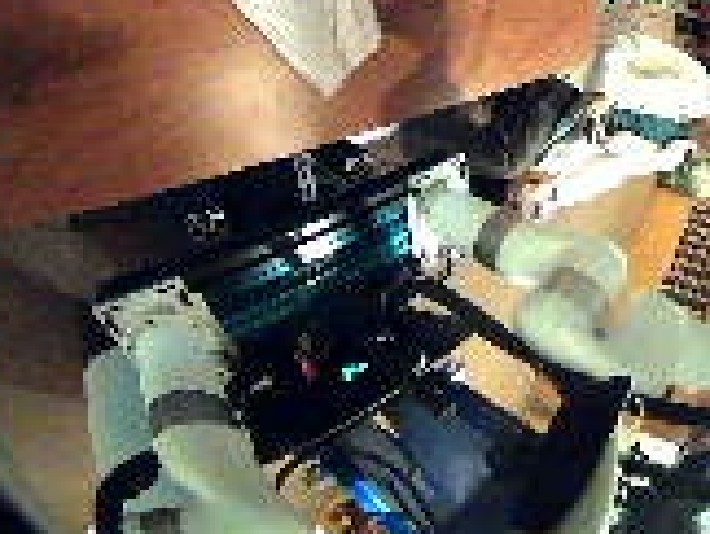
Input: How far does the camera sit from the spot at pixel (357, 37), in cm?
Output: The spot at pixel (357, 37) sits about 28 centimeters away.
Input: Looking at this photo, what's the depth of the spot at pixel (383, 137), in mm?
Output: Roughly 1137 millimeters from the viewpoint.
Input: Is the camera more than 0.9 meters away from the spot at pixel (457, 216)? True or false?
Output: false
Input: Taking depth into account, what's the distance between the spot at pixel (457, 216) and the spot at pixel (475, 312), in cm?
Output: ~16 centimeters
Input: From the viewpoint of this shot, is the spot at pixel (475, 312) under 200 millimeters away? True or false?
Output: false
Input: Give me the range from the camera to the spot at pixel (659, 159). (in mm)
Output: The camera is 830 millimeters from the spot at pixel (659, 159).
